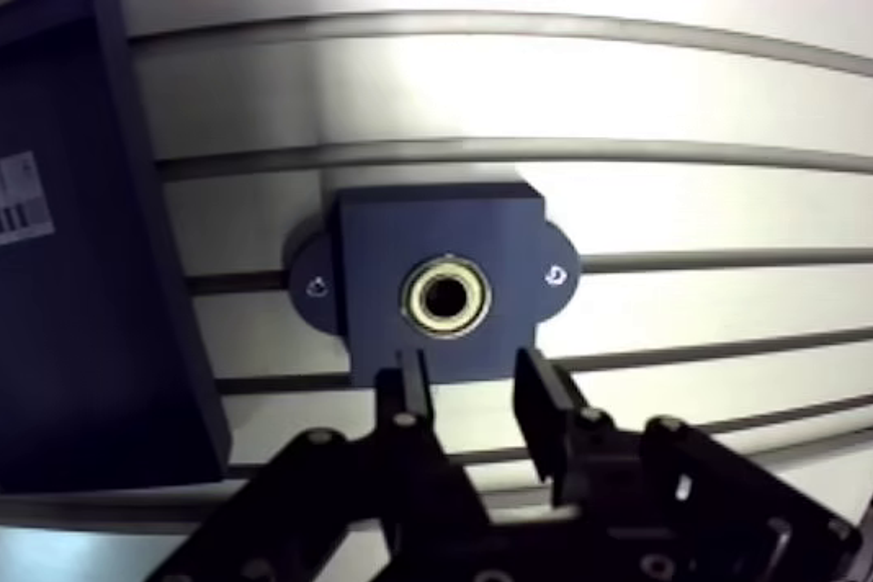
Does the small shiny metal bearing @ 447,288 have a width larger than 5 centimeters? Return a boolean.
False

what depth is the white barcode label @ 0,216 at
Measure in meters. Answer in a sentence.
From the viewpoint of this photo, the white barcode label @ 0,216 is 0.230 meters away.

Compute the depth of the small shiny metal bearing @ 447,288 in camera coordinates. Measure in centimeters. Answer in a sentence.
The small shiny metal bearing @ 447,288 sits 23.4 centimeters from the camera.

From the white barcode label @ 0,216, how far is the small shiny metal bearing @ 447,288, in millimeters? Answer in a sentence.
The real-world distance between the white barcode label @ 0,216 and the small shiny metal bearing @ 447,288 is approximately 186 millimeters.

